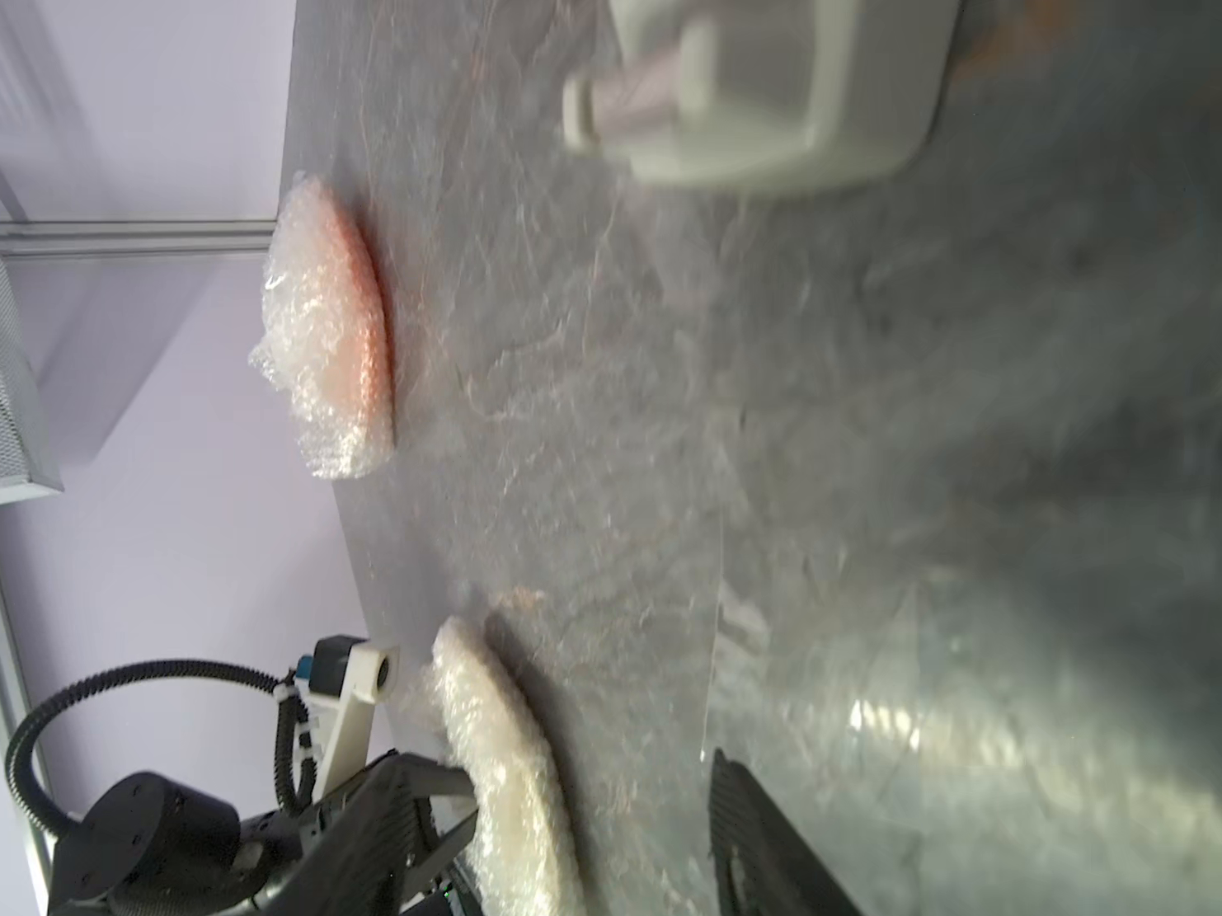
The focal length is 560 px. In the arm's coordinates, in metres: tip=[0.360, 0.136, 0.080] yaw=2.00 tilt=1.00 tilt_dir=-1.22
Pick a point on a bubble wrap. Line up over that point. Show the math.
Bubble wrap: pixel (321, 359)
Spot straight below the gripper: (812, 648)
Error right in the image ≈ -0.312 m
Error up in the image ≈ 0.017 m
Image right, in the arm's axes = (cos(yaw), sin(yaw)) = (cos(2.00), sin(2.00)) = (-0.416, 0.909)
Image up, in the arm's axes = (-sin(yaw), cos(yaw)) = (-0.909, -0.416)
Move = error right × image right + error up × image up = -0.312 × (-0.416, 0.909) + 0.017 × (-0.909, -0.416) = (0.114, -0.291) m
Target = tip + move = (0.360, 0.136) + (0.114, -0.291) = (0.474, -0.155) m
Length of the move = √(0.114² + (-0.291)²) = 0.313 m
Lined up already (within 0.02 m)? 0.313 ≥ 0.02, so no
